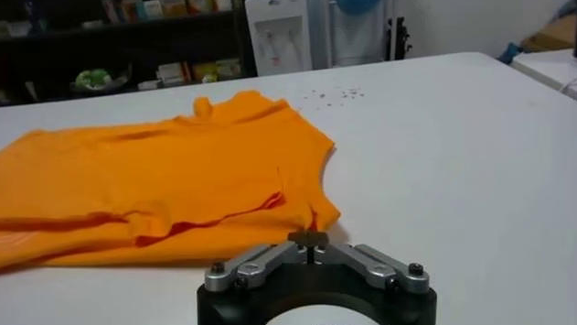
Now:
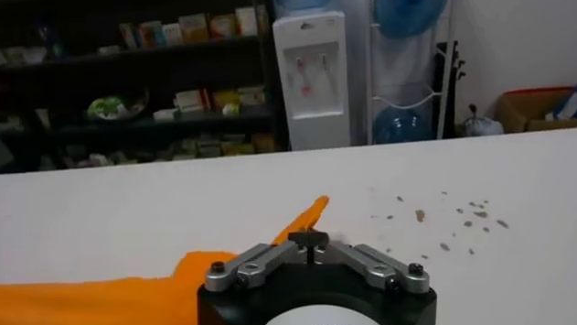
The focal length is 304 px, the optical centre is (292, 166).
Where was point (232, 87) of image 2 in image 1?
[210, 60]
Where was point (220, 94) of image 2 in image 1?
[200, 67]
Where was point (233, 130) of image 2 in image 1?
hidden
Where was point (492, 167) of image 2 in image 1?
[371, 76]
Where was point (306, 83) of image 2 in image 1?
[275, 54]
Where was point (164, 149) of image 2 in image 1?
hidden
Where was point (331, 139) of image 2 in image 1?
hidden
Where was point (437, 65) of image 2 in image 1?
[388, 38]
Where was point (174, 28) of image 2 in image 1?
[154, 4]
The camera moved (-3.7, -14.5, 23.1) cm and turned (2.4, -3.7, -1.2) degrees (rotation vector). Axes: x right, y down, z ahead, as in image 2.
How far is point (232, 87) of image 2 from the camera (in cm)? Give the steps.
Same point in image 1: (210, 60)
Lens distortion: small
With the camera's turn undone = (210, 60) rotated by (-2.4, 3.7, 1.2) degrees = (234, 74)
Shift in y = 74 - 87 = -13 px
Pixels from centre = 74 - 166 = -92 px
Depth = (focal length × move down - pixels from centre × move ahead) / shift = (304 × (-14.5) - (-92) × 23.1) / (-13) = (-4408 - (-2125.2)) / (-13) = -2282.8 / (-13) = 175.6 cm
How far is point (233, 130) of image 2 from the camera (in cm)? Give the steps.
Same point in image 1: hidden, so can't triangulate
Estimated depth ≈ 184.4 cm
